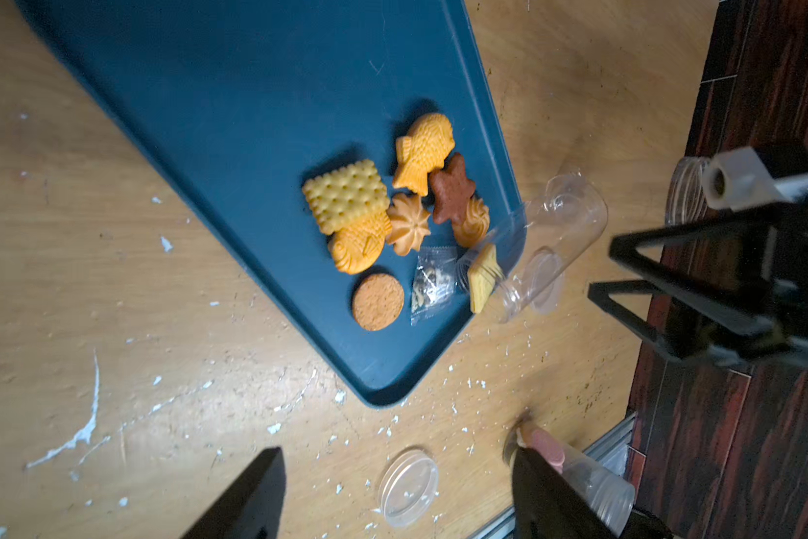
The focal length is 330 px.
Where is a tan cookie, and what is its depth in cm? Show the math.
Pixel: (379, 294)
Endpoints: (362, 327), (393, 277)
Apparent size = √((393 − 362)² + (327 − 277)²) = 59 px
True size ≈ 4.2 cm
Distance from the camera = focal length × true size / apparent size = 330 × 4.2 / 59 = 23.5 cm
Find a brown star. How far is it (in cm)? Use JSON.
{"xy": [451, 186], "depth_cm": 25.0}
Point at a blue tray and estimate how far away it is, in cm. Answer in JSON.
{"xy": [259, 84], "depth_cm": 18.0}
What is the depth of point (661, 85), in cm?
47.3
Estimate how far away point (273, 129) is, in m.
0.189
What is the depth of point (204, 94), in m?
0.167
